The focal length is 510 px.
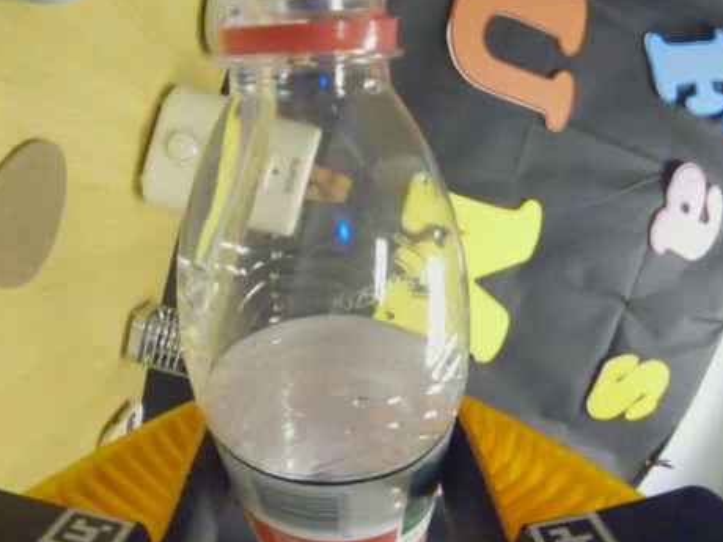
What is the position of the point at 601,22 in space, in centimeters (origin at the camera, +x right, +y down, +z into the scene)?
(52.6, -58.2, 89.1)

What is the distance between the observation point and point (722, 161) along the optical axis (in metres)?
1.060

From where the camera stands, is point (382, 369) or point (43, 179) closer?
point (382, 369)

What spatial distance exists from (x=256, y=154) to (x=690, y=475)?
1.978 m

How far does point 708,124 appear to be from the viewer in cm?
102.5

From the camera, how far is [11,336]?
0.925 ft

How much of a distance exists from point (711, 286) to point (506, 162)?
2.487 ft

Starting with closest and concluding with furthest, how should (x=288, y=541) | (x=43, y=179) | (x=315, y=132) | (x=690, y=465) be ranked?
(x=315, y=132), (x=288, y=541), (x=43, y=179), (x=690, y=465)

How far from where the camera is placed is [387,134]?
0.088 m

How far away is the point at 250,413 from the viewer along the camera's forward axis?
0.329 ft

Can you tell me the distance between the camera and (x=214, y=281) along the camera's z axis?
3.66 inches

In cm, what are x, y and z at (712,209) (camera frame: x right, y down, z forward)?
(88.9, -14.0, 107.5)

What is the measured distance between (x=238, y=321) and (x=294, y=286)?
14mm

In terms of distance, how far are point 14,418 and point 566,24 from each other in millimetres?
1117

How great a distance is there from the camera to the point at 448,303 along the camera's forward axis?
0.100 meters

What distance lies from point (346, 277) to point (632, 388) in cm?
128.6

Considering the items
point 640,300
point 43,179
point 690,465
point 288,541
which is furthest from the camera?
point 690,465

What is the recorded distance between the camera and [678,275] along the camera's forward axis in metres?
1.084

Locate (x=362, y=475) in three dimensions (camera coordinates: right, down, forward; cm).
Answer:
(0.1, 5.1, 10.3)

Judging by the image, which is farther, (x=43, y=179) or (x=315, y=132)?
(x=43, y=179)

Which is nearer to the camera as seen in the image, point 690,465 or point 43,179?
point 43,179

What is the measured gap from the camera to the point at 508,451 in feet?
0.369

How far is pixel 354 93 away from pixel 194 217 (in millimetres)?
40
